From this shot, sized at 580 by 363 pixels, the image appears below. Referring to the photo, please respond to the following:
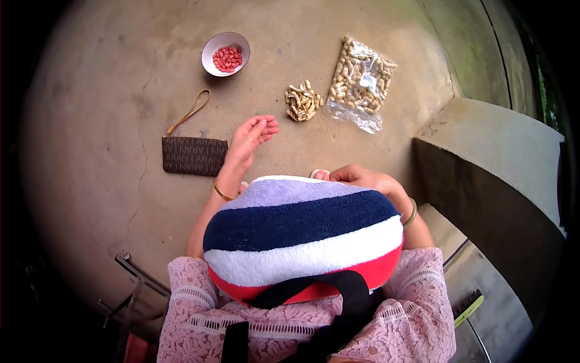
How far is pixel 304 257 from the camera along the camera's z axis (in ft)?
0.504

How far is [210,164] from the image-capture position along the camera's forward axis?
466 mm

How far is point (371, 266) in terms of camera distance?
15.3 centimetres

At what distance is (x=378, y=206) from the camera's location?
0.176m

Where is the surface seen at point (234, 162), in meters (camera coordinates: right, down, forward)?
(-0.096, -0.037, 0.324)

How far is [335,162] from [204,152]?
1.237 feet

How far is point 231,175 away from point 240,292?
0.223 meters

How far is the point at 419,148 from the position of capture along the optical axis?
52.9 cm

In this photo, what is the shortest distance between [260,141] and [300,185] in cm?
21.3

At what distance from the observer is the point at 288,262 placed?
0.152m

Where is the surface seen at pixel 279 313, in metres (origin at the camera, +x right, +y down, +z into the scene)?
(-0.010, 0.148, 0.173)

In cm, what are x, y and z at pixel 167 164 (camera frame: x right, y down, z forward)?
(-33.8, -5.2, 44.0)

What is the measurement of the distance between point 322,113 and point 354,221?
1.256 feet

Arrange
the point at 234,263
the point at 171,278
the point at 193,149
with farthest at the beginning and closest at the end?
the point at 193,149 → the point at 171,278 → the point at 234,263

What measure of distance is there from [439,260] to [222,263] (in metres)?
0.349

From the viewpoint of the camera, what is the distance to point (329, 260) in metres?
0.153

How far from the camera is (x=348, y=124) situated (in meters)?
0.498

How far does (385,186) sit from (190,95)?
49.3cm

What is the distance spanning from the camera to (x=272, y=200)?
0.189 meters

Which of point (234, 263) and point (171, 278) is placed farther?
point (171, 278)

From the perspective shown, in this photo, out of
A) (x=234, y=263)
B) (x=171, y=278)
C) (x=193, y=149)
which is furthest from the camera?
(x=193, y=149)
